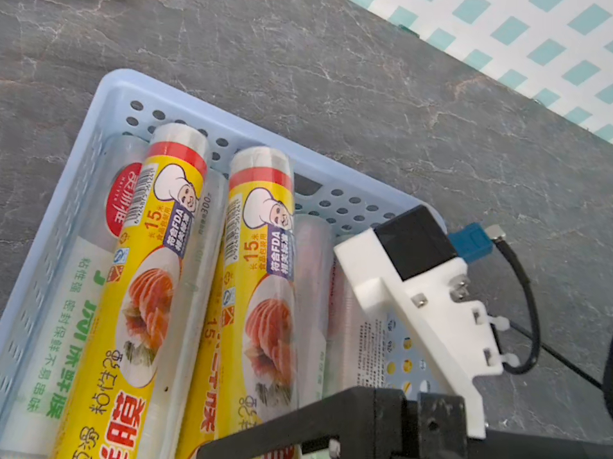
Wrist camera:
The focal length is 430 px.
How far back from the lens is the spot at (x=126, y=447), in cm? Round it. 18 centimetres
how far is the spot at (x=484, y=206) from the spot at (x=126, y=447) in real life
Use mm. 443 millimetres
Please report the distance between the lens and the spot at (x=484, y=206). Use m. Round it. 0.52 metres
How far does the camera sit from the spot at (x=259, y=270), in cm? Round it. 24 centimetres
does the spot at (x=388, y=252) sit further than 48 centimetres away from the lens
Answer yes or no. no
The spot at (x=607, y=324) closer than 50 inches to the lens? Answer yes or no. yes
